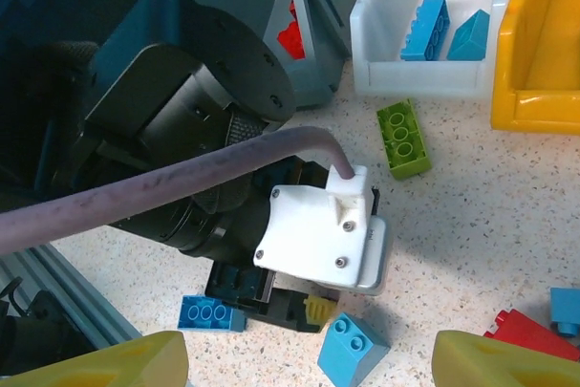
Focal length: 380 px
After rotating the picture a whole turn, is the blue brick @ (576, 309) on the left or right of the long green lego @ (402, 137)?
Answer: right
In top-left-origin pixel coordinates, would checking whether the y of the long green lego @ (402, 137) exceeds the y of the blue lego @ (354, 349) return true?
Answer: no
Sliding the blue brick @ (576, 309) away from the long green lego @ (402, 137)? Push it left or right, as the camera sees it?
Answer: right
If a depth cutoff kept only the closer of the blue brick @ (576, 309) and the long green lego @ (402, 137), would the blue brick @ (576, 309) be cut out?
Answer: no
